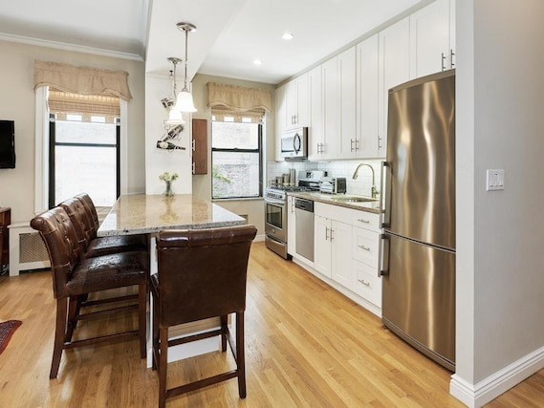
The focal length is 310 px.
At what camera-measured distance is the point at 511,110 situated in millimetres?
1806

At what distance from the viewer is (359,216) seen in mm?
2874

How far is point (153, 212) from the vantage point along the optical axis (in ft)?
7.37

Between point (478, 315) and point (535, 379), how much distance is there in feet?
2.24

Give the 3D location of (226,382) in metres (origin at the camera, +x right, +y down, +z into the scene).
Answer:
(-0.27, 1.05, 1.82)

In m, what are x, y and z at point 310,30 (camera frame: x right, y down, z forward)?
(0.40, -1.83, 3.30)

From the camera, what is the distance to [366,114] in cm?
331

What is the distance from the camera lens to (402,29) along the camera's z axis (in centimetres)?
288

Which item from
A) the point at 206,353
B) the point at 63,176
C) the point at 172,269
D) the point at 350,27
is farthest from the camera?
the point at 63,176

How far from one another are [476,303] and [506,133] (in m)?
0.95

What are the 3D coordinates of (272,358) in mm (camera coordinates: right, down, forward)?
(4, 1027, 2068)

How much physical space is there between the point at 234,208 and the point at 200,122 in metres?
1.45

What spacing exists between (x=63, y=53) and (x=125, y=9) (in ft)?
4.60

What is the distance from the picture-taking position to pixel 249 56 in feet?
13.2

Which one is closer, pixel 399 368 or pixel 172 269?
pixel 172 269

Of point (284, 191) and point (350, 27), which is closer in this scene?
point (350, 27)

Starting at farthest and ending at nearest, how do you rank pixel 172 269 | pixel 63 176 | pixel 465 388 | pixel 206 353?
1. pixel 63 176
2. pixel 206 353
3. pixel 465 388
4. pixel 172 269

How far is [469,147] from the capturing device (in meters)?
1.66

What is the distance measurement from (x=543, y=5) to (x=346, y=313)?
8.22ft

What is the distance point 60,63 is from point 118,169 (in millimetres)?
1387

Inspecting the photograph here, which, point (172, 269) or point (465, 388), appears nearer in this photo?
point (172, 269)

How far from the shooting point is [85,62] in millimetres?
3784

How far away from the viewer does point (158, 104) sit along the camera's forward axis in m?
3.69
